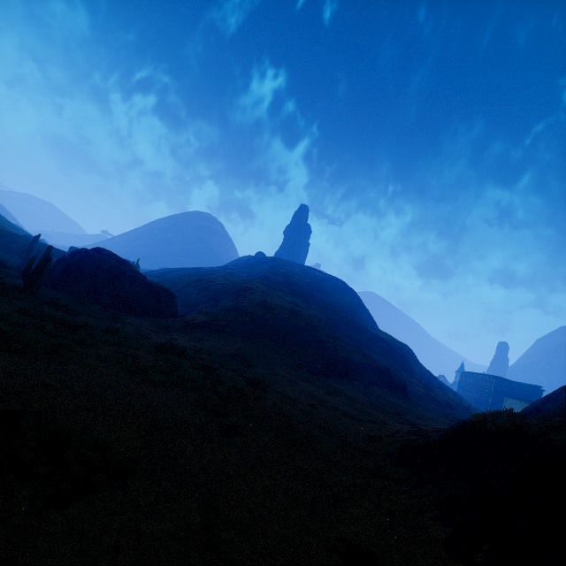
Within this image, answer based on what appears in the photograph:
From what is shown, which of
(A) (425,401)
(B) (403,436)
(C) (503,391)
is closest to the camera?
(B) (403,436)

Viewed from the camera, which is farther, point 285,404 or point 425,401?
point 425,401

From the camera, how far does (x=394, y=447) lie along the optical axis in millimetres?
8852

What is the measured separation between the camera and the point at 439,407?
43.0m

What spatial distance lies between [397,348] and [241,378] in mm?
51613

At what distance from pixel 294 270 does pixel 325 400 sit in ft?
206

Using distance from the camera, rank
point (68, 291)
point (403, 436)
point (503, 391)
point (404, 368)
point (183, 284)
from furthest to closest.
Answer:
point (503, 391) → point (183, 284) → point (404, 368) → point (68, 291) → point (403, 436)

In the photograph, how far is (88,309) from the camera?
1825 cm

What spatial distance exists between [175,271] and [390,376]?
5838cm

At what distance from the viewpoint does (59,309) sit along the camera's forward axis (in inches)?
577

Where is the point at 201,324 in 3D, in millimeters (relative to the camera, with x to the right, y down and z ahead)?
(-7520, 3780, 26016)

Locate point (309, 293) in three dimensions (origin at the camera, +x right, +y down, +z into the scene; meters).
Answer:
(5.73, 2.23, 62.16)

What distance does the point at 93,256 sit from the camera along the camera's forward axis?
1017 inches

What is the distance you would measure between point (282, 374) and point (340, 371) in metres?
12.0

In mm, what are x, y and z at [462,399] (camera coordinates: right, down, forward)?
(40480, 26287, 63969)

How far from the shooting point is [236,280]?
62.3 meters

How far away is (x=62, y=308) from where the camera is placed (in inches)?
581

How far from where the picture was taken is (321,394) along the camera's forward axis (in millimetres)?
17312

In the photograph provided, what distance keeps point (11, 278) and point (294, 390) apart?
74.1 feet

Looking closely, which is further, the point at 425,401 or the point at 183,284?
the point at 183,284

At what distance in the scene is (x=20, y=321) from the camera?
962 centimetres

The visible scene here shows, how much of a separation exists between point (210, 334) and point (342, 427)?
16248 mm

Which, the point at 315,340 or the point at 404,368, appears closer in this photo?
the point at 315,340
